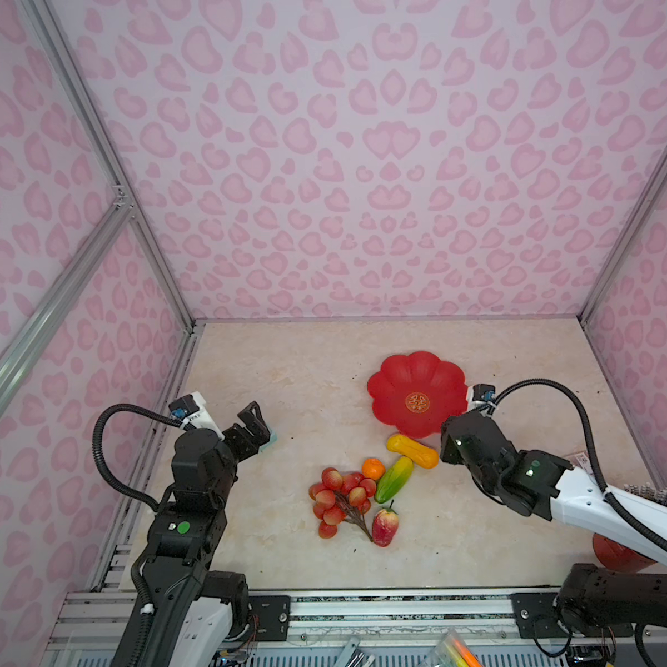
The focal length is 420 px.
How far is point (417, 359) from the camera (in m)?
1.084
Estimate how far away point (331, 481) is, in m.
0.826
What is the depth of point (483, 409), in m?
0.685
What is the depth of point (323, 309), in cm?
125.0
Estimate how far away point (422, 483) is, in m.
0.914
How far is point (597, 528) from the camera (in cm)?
51.7
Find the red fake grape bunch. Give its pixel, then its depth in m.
(342, 497), 0.856 m
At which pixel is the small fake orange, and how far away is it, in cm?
(373, 468), 89.1 cm
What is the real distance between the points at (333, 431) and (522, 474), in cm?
52.2
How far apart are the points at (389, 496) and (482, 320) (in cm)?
62.2
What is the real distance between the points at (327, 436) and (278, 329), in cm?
39.0
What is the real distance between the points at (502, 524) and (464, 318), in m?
0.612
